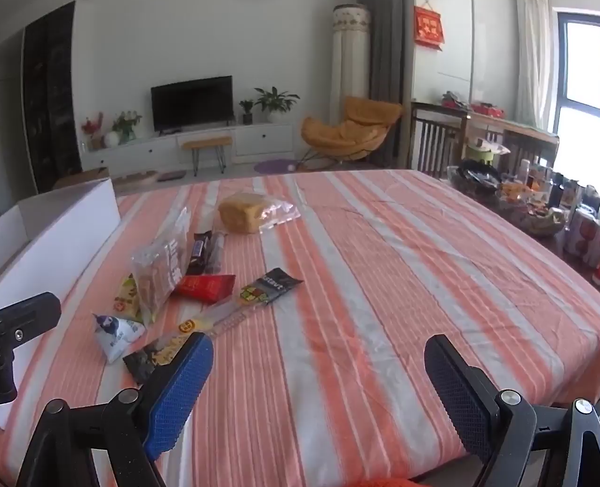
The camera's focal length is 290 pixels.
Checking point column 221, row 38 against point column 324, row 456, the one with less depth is point column 324, row 456.
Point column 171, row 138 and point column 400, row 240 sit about 9 ft from each other.
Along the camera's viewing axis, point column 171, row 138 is 9 ft out.
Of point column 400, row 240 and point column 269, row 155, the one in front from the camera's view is point column 400, row 240.
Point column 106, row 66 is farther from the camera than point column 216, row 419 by 6 ft.
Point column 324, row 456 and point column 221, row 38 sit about 11 ft from each other.
